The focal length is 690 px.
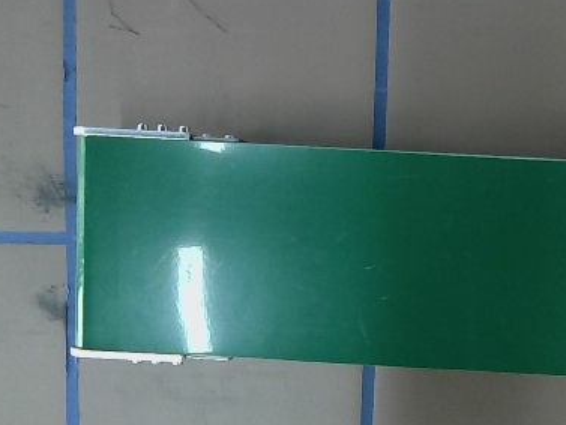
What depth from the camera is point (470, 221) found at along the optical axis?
1.541 feet

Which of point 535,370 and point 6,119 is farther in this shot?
point 6,119

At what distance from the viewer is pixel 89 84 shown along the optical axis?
1.865ft

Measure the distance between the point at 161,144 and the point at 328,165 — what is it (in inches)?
4.54

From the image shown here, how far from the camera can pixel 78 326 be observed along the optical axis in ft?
1.658

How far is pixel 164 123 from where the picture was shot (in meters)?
0.563

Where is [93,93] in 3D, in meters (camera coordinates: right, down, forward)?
(-0.147, -0.092, 0.568)

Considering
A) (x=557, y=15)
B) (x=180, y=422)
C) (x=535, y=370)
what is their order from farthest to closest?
(x=180, y=422) → (x=557, y=15) → (x=535, y=370)

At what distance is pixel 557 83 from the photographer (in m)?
0.527

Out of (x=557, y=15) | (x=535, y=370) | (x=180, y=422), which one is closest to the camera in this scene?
(x=535, y=370)

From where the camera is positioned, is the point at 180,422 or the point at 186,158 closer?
the point at 186,158

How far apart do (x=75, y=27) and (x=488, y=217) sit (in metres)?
0.348

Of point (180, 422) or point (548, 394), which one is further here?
point (180, 422)

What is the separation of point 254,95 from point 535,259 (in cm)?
24.7

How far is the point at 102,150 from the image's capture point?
497mm

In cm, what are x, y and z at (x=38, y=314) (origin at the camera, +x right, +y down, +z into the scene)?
(-19.7, 8.3, 57.9)

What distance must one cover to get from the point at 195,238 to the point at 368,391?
0.190 metres

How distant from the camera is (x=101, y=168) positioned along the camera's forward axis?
0.498m

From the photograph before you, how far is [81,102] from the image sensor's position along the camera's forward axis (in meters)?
0.569

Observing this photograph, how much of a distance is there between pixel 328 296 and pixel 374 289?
0.033 meters

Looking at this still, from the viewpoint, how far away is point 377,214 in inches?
18.76

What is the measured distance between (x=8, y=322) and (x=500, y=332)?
391 millimetres

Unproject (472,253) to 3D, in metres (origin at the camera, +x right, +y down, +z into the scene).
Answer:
(0.130, 0.028, 0.470)
